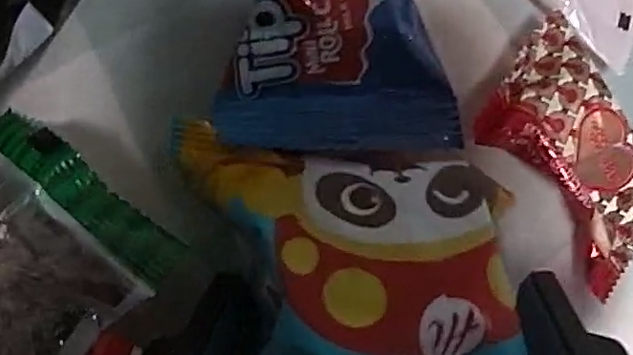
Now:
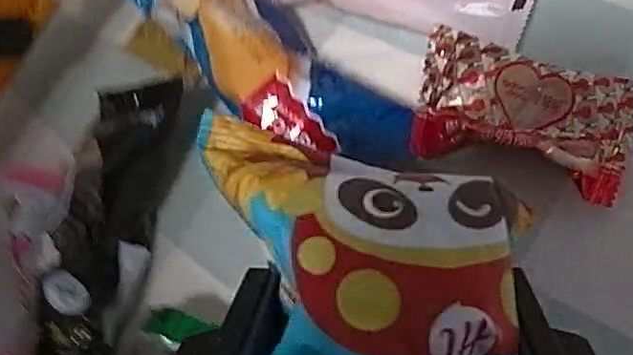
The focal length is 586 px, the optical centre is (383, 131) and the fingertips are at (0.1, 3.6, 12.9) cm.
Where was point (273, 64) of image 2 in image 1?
out of view
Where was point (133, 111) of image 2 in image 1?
out of view
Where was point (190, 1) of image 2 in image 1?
out of view
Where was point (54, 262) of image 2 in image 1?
out of view
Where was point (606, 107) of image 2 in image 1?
out of view
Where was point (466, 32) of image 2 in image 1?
[581, 39]
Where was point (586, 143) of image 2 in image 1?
[610, 225]
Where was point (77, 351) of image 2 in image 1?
out of view
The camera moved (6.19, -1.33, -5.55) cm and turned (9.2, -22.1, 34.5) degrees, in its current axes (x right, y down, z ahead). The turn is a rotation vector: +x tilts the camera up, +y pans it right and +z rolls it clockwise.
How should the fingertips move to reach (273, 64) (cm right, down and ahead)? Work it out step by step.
In image 1: out of view, so can't triangulate
Depth by eye ≈ 18.3 cm
Right of the camera = (x - centre x) * depth / focal length = (273 - 383) * 18.3 / 586 = -3.4 cm
Down from the camera = (y - centre y) * depth / focal length = (64 - 131) * 18.3 / 586 = -2.1 cm
Offset = (right, down, depth) - fingertips = (-3.4, -2.1, 18.3) - (0.1, 3.6, 12.9) = (-3.5, -5.7, 5.4) cm
Between the fingers? no
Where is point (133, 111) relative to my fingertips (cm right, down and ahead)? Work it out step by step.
In image 1: out of view, so can't triangulate
Depth by eye ≈ 19.6 cm
Right of the camera ≈ -9.0 cm
Down from the camera ≈ -0.7 cm
Offset = (right, down, depth) - fingertips = (-9.0, -0.7, 19.6) - (0.1, 3.6, 12.9) = (-9.1, -4.3, 6.7) cm
Between the fingers? no
